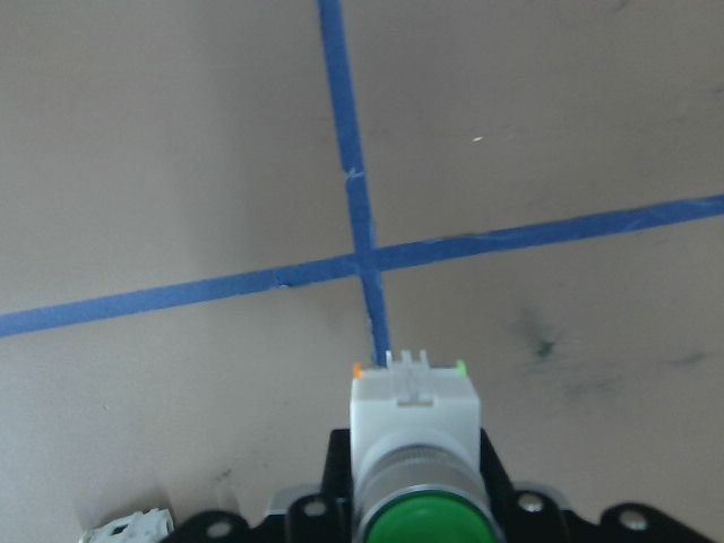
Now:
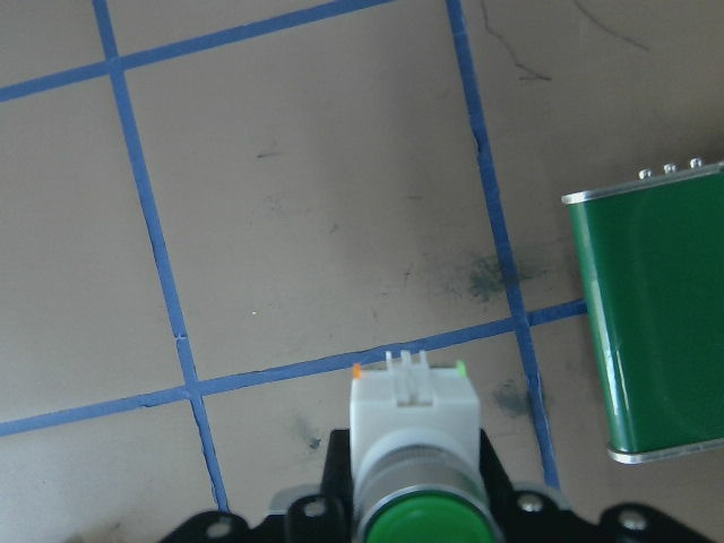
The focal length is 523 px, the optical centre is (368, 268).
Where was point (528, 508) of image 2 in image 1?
on the gripper
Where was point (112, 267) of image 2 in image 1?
[243, 45]
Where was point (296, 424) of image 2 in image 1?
[523, 319]
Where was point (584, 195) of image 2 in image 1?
out of view
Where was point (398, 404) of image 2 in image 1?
moved
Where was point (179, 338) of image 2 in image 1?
[351, 176]
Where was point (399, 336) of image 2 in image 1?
[692, 189]
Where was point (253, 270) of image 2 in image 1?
[484, 68]
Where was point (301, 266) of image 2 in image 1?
[560, 66]
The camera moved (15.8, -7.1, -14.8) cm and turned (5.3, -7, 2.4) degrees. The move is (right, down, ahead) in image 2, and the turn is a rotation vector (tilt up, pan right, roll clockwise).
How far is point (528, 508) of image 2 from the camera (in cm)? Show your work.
In image 1: it moves with the camera, so can't triangulate
Estimated depth ≈ 11.1 cm
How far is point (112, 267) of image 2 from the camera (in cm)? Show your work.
In image 1: (243, 45)
Lens distortion: small
With the camera's turn undone = (243, 45) rotated by (-5.3, 7, -2.4) degrees = (304, 108)
Parallax in x = 304 - 112 = 192 px
Pixels from centre = 304 - 368 = -64 px
Depth = (focal length · move right - pixels from centre · move ahead) / parallax = (523 · 15.8 - (-64) · (-14.8)) / 192 = (8263.4 - 947.2) / 192 = 7316.2 / 192 = 38.1 cm
